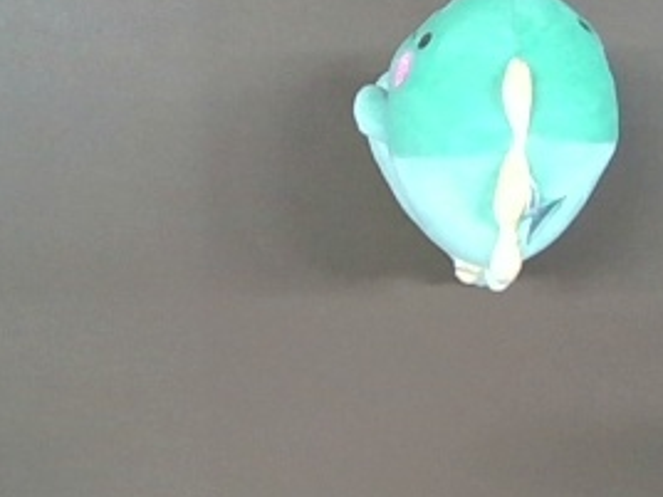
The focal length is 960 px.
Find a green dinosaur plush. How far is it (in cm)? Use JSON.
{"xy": [500, 119], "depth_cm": 39.8}
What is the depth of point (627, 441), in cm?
60.5
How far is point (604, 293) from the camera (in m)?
0.589
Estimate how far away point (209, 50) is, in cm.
56.8
